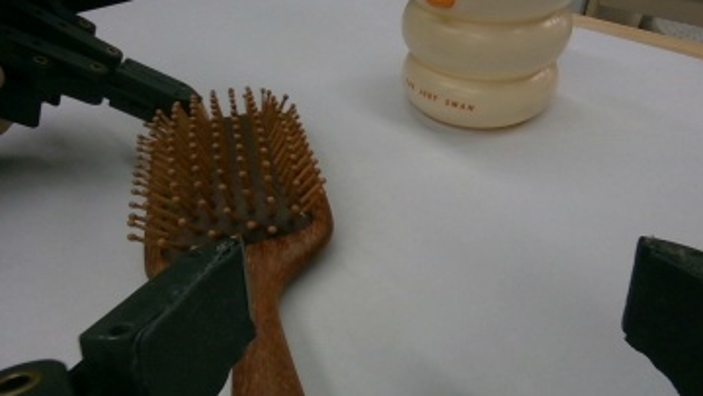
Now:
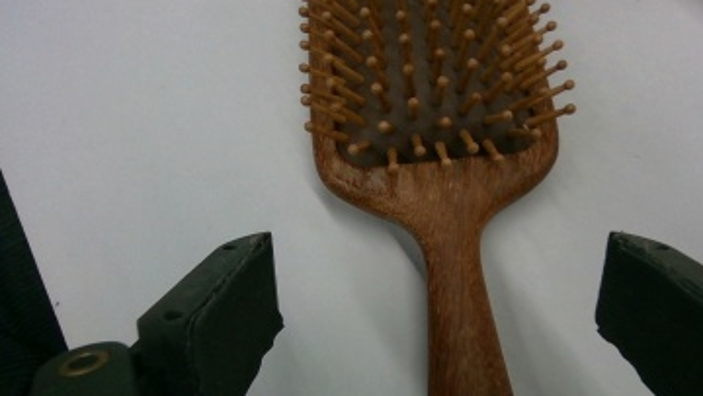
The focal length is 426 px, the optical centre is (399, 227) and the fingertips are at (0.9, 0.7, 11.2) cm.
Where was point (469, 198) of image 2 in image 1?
[263, 266]
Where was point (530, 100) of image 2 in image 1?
[308, 194]
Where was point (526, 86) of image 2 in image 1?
[305, 186]
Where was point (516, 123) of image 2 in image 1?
[297, 211]
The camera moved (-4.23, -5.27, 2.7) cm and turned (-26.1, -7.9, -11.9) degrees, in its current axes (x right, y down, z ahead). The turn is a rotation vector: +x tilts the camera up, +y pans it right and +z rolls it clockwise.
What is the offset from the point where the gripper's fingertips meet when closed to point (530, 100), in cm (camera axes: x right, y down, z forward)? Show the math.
Match in image 1: (308, 194)
Lens distortion: small
Without the rotation = (308, 194) rotated by (26.1, 7.9, 11.9) degrees = (391, -36)
Disparity in x = 391 − 530 = -139 px
Pixels from centre = 391 − 399 = -8 px
Depth = (focal length × move right − pixels from centre × move ahead) ÷ disparity = (426 × (-4.23) − (-8) × 2.7) ÷ (-139) = (-1801.98 − (-21.6)) ÷ (-139) = -1780.38 ÷ (-139) = 12.8 cm
Right of the camera = (x − centre x) × depth ÷ focal length = (530 − 399) × 12.8 ÷ 426 = 3.9 cm
Down from the camera = (y − centre y) × depth ÷ focal length = (100 − 227) × 12.8 ÷ 426 = -3.8 cm
Offset = (right, down, depth) − fingertips = (3.9, -3.8, 12.8) − (0.9, 0.7, 11.2) = (3.0, -4.5, 1.6) cm
If I closed now, would that point be between the fingertips? no
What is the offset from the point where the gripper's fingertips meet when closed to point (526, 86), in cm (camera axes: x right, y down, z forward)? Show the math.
Match in image 1: (305, 186)
Lens distortion: small
Without the rotation = (305, 186) rotated by (26.1, 7.9, 11.9) degrees = (389, -47)
Disparity in x = 389 − 526 = -137 px
Pixels from centre = 389 − 399 = -10 px
Depth = (focal length × move right − pixels from centre × move ahead) ÷ disparity = (426 × (-4.23) − (-10) × 2.7) ÷ (-137) = (-1801.98 − (-27)) ÷ (-137) = -1774.98 ÷ (-137) = 13.0 cm
Right of the camera = (x − centre x) × depth ÷ focal length = (526 − 399) × 13.0 ÷ 426 = 3.9 cm
Down from the camera = (y − centre y) × depth ÷ focal length = (86 − 227) × 13.0 ÷ 426 = -4.3 cm
Offset = (right, down, depth) − fingertips = (3.9, -4.3, 13.0) − (0.9, 0.7, 11.2) = (3.0, -5.0, 1.8) cm
If I closed now, would that point be between the fingertips? no
